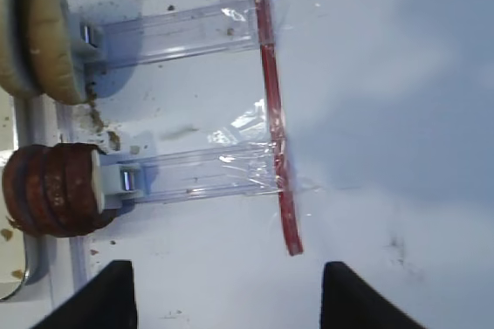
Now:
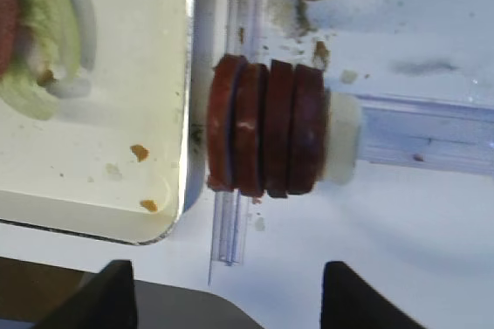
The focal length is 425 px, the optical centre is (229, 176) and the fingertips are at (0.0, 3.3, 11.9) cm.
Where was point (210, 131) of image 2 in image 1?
[8, 195]
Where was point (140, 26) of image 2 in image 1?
out of view
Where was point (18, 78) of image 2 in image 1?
out of view
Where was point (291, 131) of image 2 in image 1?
[64, 181]
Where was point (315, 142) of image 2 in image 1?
[83, 185]
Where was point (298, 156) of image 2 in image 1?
[73, 196]
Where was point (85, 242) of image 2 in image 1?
out of view
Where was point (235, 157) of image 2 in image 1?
[28, 204]
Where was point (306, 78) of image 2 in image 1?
[78, 147]
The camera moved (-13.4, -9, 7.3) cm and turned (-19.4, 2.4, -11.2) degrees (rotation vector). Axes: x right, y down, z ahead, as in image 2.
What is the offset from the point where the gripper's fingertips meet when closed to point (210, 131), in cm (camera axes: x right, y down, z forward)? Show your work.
In image 1: (8, 195)
Lens distortion: small
Corrected for the turn = (8, 195) rotated by (19.4, -2.4, 11.2) degrees = (-15, -3)
Disparity in x = -15 - 210 = -225 px
Pixels from centre = -15 - 229 = -244 px
Depth = (focal length · move right - pixels from centre · move ahead) / disparity = (425 · (-13.4) - (-244) · 7.3) / (-225) = (-5695 - (-1781.2)) / (-225) = -3913.8 / (-225) = 17.4 cm
Right of the camera = (x - centre x) · depth / focal length = (210 - 229) · 17.4 / 425 = -0.8 cm
Down from the camera = (y - centre y) · depth / focal length = (131 - 176) · 17.4 / 425 = -1.8 cm
From the fingertips = (right, down, depth) - fingertips = (-0.8, -1.8, 17.4) - (0.0, 3.3, 11.9) = (-0.8, -5.1, 5.5) cm
Between the fingers? no
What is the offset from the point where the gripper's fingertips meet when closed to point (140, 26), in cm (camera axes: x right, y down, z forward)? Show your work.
In image 1: out of view, so can't triangulate
Depth ≈ 23.4 cm
Right of the camera = (x - centre x) · depth / focal length = (140 - 229) · 23.4 / 425 = -4.9 cm
Down from the camera = (y - centre y) · depth / focal length = (26 - 176) · 23.4 / 425 = -8.3 cm
From the fingertips = (right, down, depth) - fingertips = (-4.9, -8.3, 23.4) - (0.0, 3.3, 11.9) = (-4.9, -11.6, 11.5) cm
Between the fingers? no
